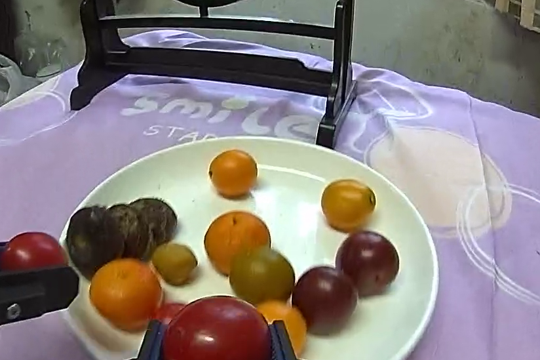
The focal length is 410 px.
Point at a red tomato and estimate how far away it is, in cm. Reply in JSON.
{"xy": [217, 341], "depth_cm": 10.3}
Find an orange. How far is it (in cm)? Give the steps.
Location: (126, 291)
Endpoints: (106, 319), (146, 263)
Span in pixels = sqrt((146 - 106)^2 + (319 - 263)^2) = 69 px
Real span: about 4.1 cm
Distance from the camera = focal length * real span / span in pixels = 410 * 4.1 / 69 = 24.4 cm
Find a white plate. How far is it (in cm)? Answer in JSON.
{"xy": [385, 329], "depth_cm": 22.4}
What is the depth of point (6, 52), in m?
1.37
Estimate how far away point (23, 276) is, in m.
0.13
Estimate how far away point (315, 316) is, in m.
0.22
